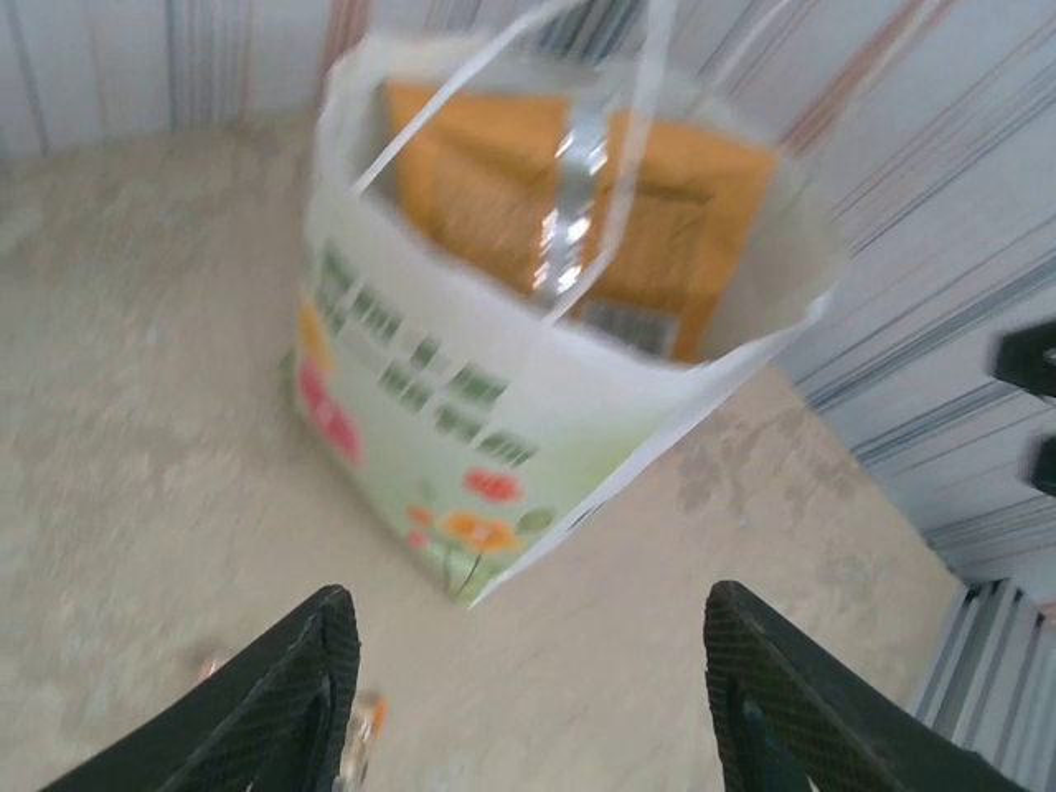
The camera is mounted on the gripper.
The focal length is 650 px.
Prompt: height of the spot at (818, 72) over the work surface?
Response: Measured up from the work surface, the spot at (818, 72) is at 18.8 centimeters.

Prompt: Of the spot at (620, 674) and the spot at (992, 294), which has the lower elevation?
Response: The one that's lower is the spot at (620, 674).

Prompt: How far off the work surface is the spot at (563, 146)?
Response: The spot at (563, 146) is 24.5 centimeters above the work surface.

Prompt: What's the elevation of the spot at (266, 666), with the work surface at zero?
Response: The spot at (266, 666) is 31.3 centimeters above the work surface.

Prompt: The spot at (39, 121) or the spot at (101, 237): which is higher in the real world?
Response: Of the spot at (39, 121) and the spot at (101, 237), the spot at (39, 121) is higher.

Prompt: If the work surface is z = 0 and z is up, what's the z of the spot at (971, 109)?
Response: Relative to the work surface, the height of the spot at (971, 109) is 24.7 centimeters.

